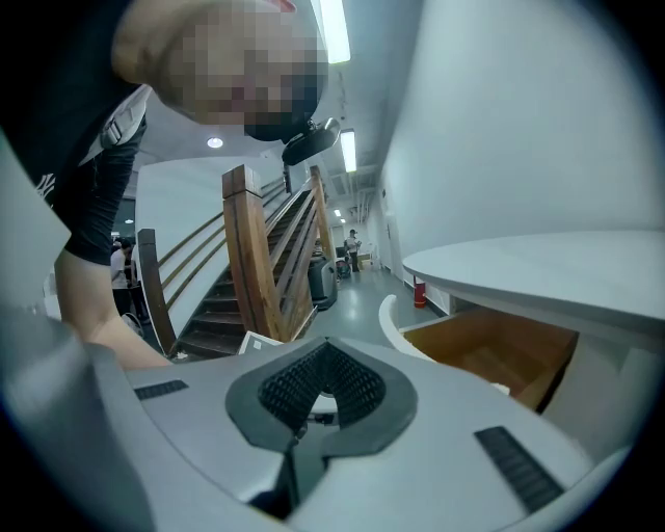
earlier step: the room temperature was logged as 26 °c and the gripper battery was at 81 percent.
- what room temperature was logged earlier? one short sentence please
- the room temperature was logged as 26 °c.
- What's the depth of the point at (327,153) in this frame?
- Approximately 2.62 m
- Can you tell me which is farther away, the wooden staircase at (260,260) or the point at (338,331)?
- The point at (338,331)
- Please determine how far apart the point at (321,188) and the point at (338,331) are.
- Approximately 2.42 m
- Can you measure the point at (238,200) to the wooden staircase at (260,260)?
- Approximately 0.32 m
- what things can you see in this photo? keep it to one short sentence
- there's a person leaning over, a staircase, a white table, an open drawer, a fire extinguisher and some ceiling lights.
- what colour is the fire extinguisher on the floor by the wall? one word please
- red
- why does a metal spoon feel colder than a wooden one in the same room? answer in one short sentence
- metal conducts heat away from your hand faster than wood does.
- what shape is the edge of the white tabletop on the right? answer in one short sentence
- the tabletop has a rounded, curved edge.
